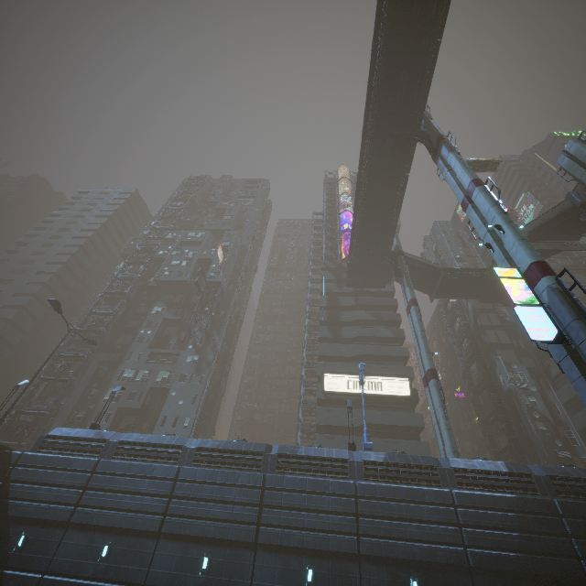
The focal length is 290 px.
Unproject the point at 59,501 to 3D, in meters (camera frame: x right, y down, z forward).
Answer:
(-15.32, 13.64, 19.19)

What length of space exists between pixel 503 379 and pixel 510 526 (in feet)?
75.5

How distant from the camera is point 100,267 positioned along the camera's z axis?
2768 inches

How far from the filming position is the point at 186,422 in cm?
3662

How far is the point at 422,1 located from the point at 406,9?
3.94ft

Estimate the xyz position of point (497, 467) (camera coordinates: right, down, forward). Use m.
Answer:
(13.96, 11.90, 19.98)

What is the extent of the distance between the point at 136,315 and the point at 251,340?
34.2m

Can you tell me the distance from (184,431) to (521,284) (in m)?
36.9

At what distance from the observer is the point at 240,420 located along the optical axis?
61125 mm

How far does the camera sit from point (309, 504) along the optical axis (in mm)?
18469

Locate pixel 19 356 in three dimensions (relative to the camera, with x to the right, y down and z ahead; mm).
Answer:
(-49614, 11552, 53188)

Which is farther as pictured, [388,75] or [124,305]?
[124,305]

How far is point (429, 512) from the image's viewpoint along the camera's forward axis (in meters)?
17.9

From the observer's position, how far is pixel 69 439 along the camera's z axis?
22406 millimetres

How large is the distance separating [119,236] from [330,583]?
84.7m

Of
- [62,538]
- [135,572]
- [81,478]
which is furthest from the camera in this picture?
[81,478]

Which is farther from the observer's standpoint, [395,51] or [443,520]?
[395,51]

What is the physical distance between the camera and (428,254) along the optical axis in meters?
61.7

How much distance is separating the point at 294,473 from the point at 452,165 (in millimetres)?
26464

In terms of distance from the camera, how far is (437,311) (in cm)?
5647

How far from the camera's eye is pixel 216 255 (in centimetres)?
5491

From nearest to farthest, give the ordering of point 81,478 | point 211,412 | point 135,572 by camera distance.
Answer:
point 135,572
point 81,478
point 211,412

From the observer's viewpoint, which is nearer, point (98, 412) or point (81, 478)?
point (81, 478)
